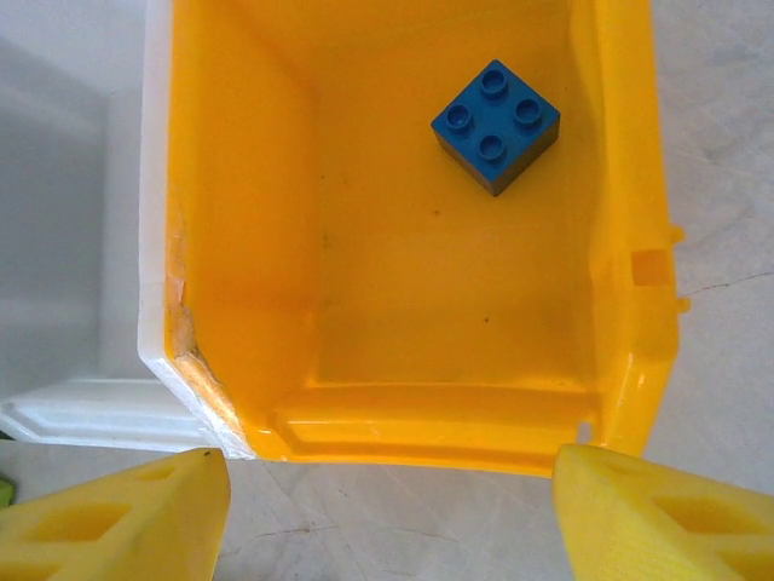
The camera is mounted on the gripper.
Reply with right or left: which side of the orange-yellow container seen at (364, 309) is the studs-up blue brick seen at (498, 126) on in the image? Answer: right
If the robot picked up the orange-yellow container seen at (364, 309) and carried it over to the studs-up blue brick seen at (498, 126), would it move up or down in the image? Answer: up
